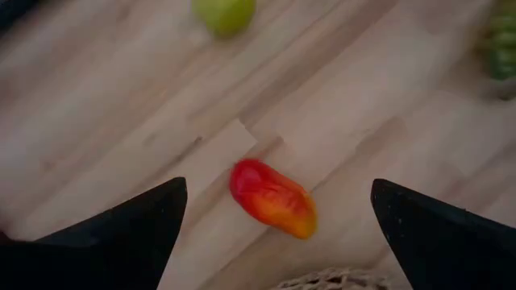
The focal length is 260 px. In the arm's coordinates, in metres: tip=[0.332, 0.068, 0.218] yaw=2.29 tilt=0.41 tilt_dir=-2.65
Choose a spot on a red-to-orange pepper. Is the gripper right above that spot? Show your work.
Red-to-orange pepper: pixel (273, 198)
Spot straight below the gripper: (253, 172)
Error right in the image ~ 0.022 m
Error up in the image ~ -0.028 m
Image right, in the arm's axes = (cos(yaw), sin(yaw)) = (cos(2.29), sin(2.29)) = (-0.659, 0.752)
Image up, in the arm's axes = (-sin(yaw), cos(yaw)) = (-0.752, -0.659)
Move = error right * image right + error up * image up = 0.022 * (-0.659, 0.752) + (-0.028) * (-0.752, -0.659) = (0.007, 0.035) m
Target = tip + move = (0.332, 0.068) + (0.007, 0.035) = (0.339, 0.103) m
Length of the move = sqrt(0.007**2 + 0.035**2) = 0.036 m
Lined up (within 0.02 m)? 0.036 >= 0.02, so no
